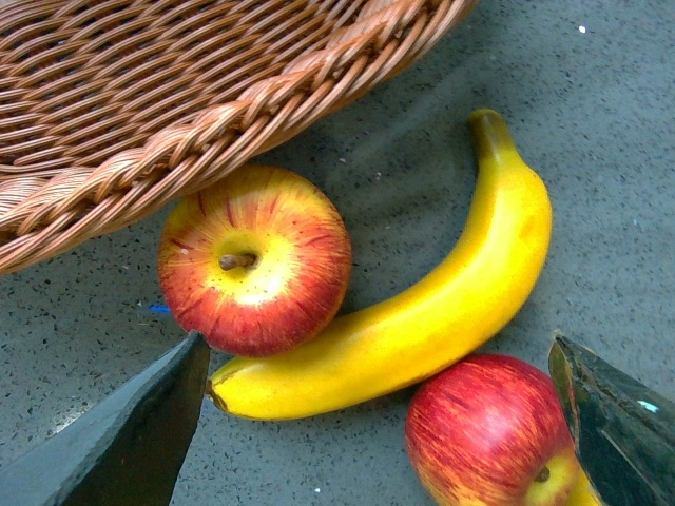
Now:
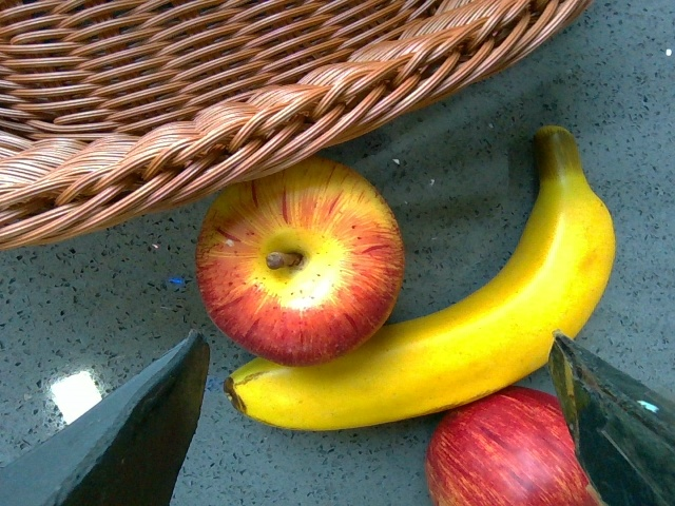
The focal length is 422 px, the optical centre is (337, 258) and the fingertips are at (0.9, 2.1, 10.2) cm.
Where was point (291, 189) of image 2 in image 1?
[233, 196]
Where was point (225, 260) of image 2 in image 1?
[182, 268]
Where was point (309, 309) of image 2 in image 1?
[264, 302]
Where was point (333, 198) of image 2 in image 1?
[273, 199]
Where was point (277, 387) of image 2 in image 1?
[252, 381]
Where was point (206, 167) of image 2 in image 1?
[150, 185]
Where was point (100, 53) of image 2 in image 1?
[50, 95]
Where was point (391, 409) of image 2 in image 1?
[362, 388]
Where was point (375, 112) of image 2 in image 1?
[297, 117]
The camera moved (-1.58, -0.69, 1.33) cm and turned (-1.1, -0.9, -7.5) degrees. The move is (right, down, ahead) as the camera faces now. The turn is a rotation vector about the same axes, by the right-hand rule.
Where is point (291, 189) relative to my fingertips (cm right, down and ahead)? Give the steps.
Match in image 1: (233, 196)
Lens distortion: small
Without the rotation = (233, 196) rotated by (1.1, 0.9, 7.5) degrees = (249, 175)
Shift in x = 249 − 291 = -42 px
Pixels from centre = 249 − 337 = -88 px
Depth = (focal length × move right − pixels from centre × move ahead) ÷ shift = (422 × (-1.58) − (-88) × 1.33) ÷ (-42) = (-666.76 − (-117.04)) ÷ (-42) = -549.72 ÷ (-42) = 13.1 cm
Right of the camera = (x − centre x) × depth ÷ focal length = (291 − 337) × 13.1 ÷ 422 = -1.4 cm
Down from the camera = (y − centre y) × depth ÷ focal length = (189 − 258) × 13.1 ÷ 422 = -2.1 cm
Offset = (right, down, depth) − fingertips = (-1.4, -2.1, 13.1) − (0.9, 2.1, 10.2) = (-2.3, -4.2, 2.9) cm
Between the fingers? no
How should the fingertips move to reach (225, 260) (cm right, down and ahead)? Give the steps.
Match in image 1: (182, 268)
Lens distortion: small
Without the rotation = (182, 268) rotated by (1.1, 0.9, 7.5) degrees = (190, 240)
Shift in x = 190 − 225 = -35 px
Pixels from centre = 190 − 337 = -147 px
Depth = (focal length × move right − pixels from centre × move ahead) ÷ shift = (422 × (-1.58) − (-147) × 1.33) ÷ (-35) = (-666.76 − (-195.51)) ÷ (-35) = -471.25 ÷ (-35) = 13.5 cm
Right of the camera = (x − centre x) × depth ÷ focal length = (225 − 337) × 13.5 ÷ 422 = -3.6 cm
Down from the camera = (y − centre y) × depth ÷ focal length = (260 − 258) × 13.5 ÷ 422 = 0.1 cm
Offset = (right, down, depth) − fingertips = (-3.6, 0.1, 13.5) − (0.9, 2.1, 10.2) = (-4.5, -2.0, 3.3) cm
Between the fingers? no
